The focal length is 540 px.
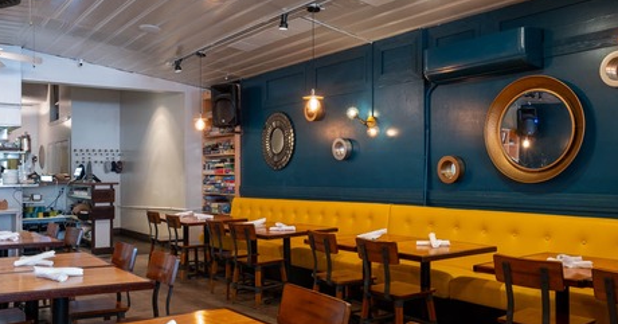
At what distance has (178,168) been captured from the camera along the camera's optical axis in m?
10.2

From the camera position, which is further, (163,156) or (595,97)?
(163,156)

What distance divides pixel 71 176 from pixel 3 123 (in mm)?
3037

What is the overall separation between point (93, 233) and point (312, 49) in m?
5.26

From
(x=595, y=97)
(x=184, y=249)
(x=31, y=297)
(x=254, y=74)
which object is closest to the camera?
(x=31, y=297)

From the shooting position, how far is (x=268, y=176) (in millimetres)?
8772

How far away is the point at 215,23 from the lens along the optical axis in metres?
6.56

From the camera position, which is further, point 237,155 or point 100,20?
point 237,155

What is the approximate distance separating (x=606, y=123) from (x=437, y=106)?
1.81 metres

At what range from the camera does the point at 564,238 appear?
4752 millimetres

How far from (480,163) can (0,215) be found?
711cm

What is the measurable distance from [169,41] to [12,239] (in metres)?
3.49

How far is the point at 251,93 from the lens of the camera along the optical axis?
9.22 metres

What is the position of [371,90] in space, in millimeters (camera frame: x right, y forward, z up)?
(790, 6900, 915)

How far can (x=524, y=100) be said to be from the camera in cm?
525

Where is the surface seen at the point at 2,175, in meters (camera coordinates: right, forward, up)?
(-4.88, 8.31, -0.21)

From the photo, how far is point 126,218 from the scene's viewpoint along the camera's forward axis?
1246cm

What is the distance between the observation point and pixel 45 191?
10953 mm

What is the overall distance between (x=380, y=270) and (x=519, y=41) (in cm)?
268

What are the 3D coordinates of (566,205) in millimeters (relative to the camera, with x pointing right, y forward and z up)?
(2308, 4933, -385)

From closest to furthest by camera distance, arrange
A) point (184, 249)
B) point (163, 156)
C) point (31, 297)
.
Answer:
point (31, 297)
point (184, 249)
point (163, 156)

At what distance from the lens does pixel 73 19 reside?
6815 millimetres

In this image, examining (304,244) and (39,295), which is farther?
(304,244)
